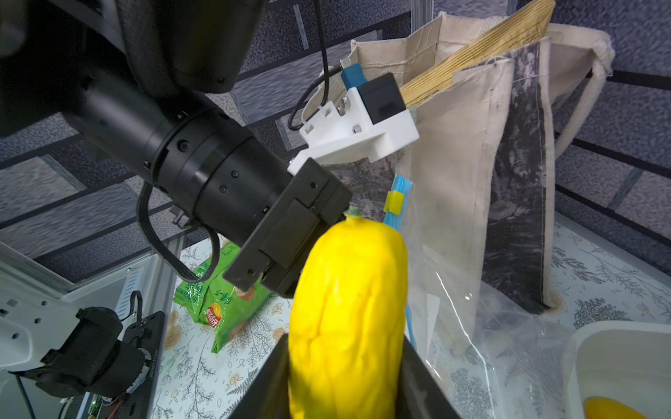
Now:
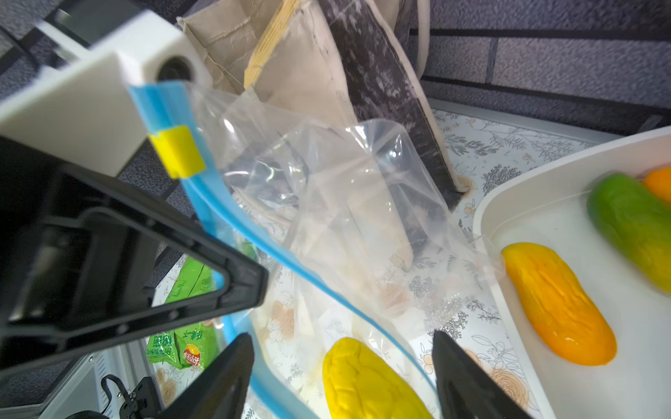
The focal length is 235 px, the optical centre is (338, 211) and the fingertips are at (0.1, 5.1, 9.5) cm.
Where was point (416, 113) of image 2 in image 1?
[535, 201]
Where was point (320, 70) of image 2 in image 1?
[477, 119]
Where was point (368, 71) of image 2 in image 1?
[505, 142]
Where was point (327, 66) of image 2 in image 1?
[487, 119]
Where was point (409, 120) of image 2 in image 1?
[523, 204]
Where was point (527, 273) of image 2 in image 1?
out of view
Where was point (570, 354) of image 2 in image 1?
out of view
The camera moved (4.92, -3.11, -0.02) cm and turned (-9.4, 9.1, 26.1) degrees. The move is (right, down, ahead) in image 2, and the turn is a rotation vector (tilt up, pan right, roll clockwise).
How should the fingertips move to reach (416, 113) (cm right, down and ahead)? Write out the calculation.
Match in image 1: (535, 201)
Lens distortion: small
Corrected for the turn = (535, 201) rotated by (9.4, -9.1, -26.1) degrees = (457, 93)
Disparity in x = 457 − 416 = 41 px
Pixels from centre = 457 − 338 = 119 px
Depth = (focal length × move right − pixels from centre × move ahead) ÷ disparity = (235 × 4.92 − 119 × (-0.02)) ÷ 41 = (1156.2 − (-2.38)) ÷ 41 = 1158.58 ÷ 41 = 28.3 cm
Right of the camera ≈ 9.4 cm
Down from the camera ≈ -11.0 cm
From the fingertips = (right, down, depth) − fingertips = (9.4, -11.0, 28.3) − (0.1, 5.1, 9.5) = (9.3, -16.1, 18.8) cm
Would closing now pinch that exact spot? no
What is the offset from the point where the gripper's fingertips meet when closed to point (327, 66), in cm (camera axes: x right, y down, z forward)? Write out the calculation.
Match in image 1: (487, 119)
Lens distortion: small
Corrected for the turn = (487, 119) rotated by (9.4, -9.1, -26.1) degrees = (388, 29)
Disparity in x = 388 − 327 = 61 px
Pixels from centre = 388 − 338 = 50 px
Depth = (focal length × move right − pixels from centre × move ahead) ÷ disparity = (235 × 4.92 − 50 × (-0.02)) ÷ 61 = (1156.2 − (-1)) ÷ 61 = 1157.2 ÷ 61 = 19.0 cm
Right of the camera ≈ -0.9 cm
Down from the camera ≈ -10.9 cm
From the fingertips = (right, down, depth) − fingertips = (-0.9, -10.9, 19.0) − (0.1, 5.1, 9.5) = (-1.0, -16.0, 9.5) cm
Would closing now pinch that exact spot? no
